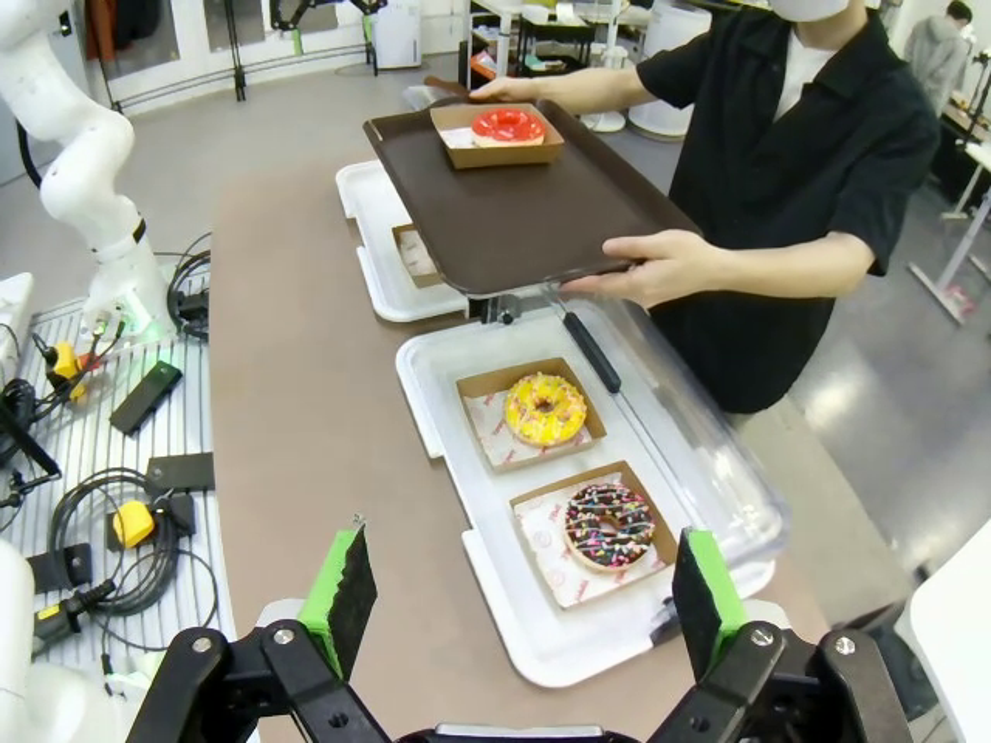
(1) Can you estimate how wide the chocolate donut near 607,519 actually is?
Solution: 91mm.
